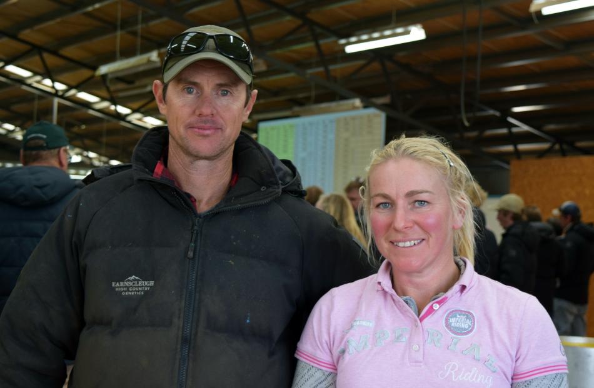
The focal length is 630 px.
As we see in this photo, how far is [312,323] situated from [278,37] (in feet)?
27.4

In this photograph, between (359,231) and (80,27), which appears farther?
(80,27)

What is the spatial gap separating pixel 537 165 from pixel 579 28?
3.15m

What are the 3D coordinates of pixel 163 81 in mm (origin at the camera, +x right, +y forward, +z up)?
(-359, 1698, 303)

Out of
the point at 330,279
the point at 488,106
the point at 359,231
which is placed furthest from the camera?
the point at 488,106

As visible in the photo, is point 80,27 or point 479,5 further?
point 80,27

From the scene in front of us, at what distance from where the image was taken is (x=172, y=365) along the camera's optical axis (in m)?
1.46

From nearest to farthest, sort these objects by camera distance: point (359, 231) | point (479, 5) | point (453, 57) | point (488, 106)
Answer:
point (359, 231)
point (479, 5)
point (453, 57)
point (488, 106)

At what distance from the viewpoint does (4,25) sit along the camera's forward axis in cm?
1061

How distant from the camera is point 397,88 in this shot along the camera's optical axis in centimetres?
1132

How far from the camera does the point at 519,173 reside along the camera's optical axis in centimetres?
1059

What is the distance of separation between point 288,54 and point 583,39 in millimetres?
4321

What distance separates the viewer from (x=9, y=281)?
9.17 feet

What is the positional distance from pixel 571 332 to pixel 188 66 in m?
5.41

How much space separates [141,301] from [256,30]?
26.6ft

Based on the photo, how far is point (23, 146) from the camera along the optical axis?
2.97 m

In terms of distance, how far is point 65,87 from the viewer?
13164mm

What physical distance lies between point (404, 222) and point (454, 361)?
32 cm

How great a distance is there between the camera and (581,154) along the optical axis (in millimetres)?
12875

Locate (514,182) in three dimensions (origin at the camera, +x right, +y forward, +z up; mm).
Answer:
(3673, 10664, 201)

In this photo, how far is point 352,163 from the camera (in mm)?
7684

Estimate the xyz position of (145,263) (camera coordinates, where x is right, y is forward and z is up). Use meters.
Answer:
(-0.37, 1.55, -0.17)

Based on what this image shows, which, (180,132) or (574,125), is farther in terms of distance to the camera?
(574,125)
